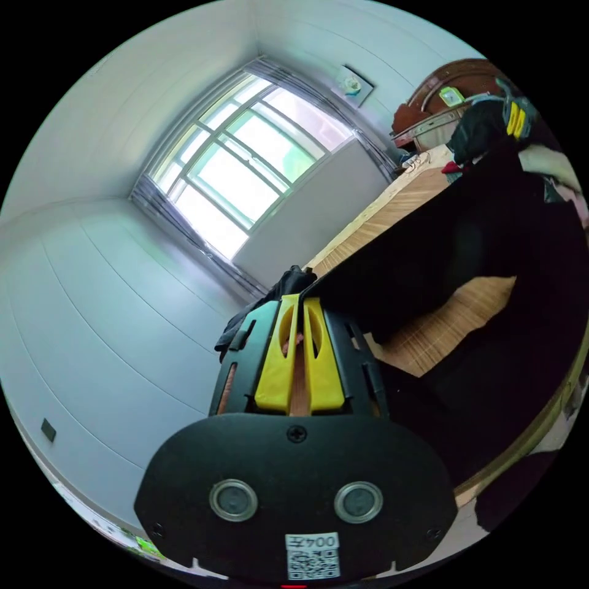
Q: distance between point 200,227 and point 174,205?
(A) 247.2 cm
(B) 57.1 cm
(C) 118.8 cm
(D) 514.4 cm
(B) 57.1 cm
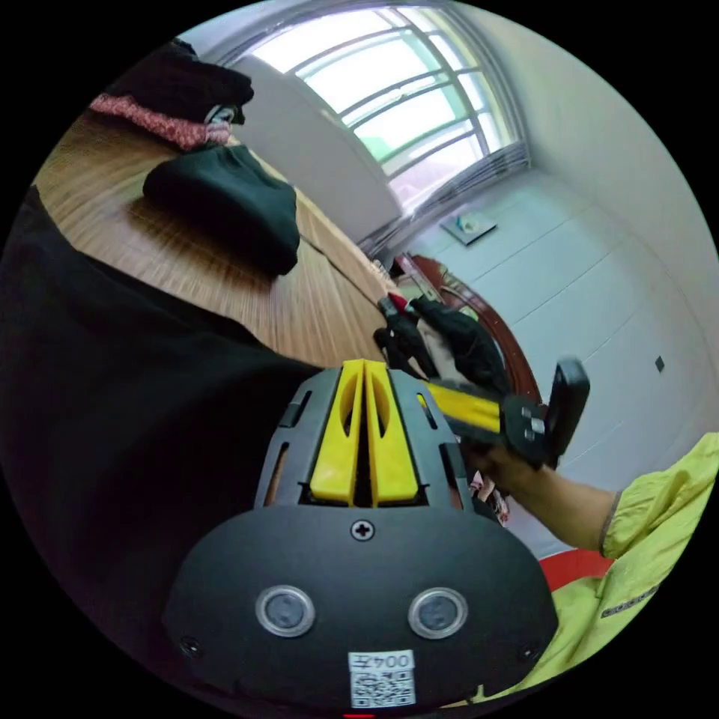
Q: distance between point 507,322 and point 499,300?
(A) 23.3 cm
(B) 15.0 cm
(A) 23.3 cm
